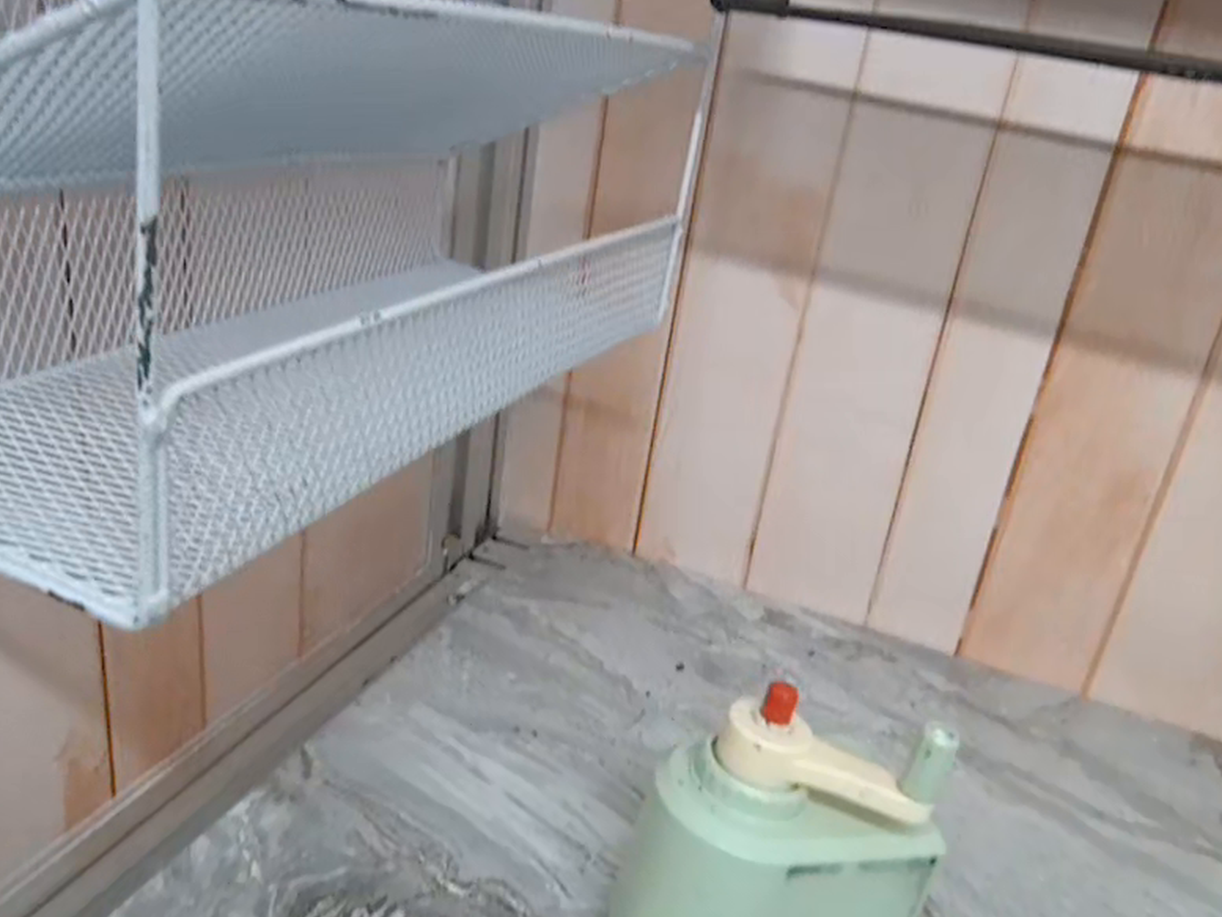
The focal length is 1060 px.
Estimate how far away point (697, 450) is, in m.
0.561
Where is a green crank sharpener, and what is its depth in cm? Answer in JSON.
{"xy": [787, 847], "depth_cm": 28.7}
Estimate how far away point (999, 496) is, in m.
0.518
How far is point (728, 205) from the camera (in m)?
0.516
